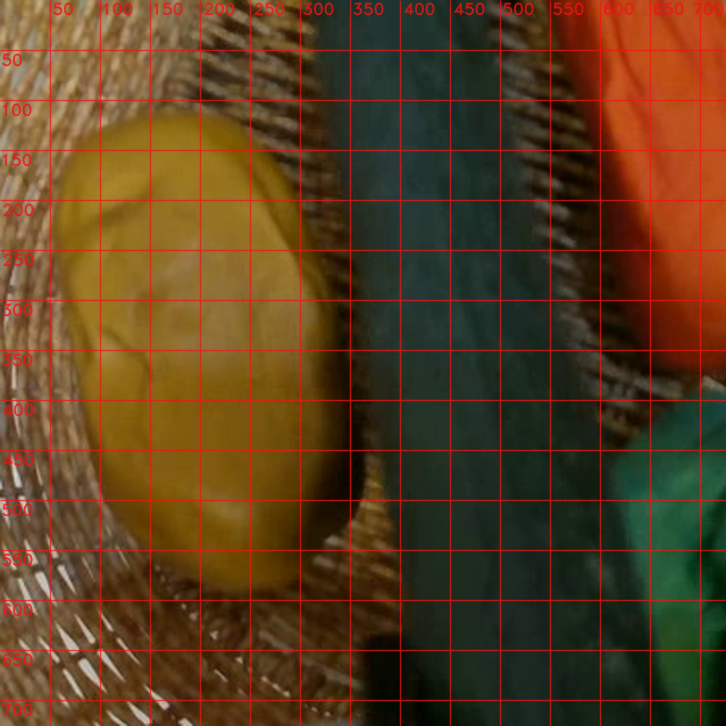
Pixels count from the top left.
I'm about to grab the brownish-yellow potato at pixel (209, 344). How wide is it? 1.9 inches
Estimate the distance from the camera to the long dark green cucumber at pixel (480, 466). 6.6 inches
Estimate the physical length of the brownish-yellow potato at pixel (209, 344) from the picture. 3.7 inches
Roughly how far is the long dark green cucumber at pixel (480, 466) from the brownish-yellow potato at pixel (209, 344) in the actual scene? 2.9 inches
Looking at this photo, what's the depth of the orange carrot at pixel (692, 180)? 9.0 inches
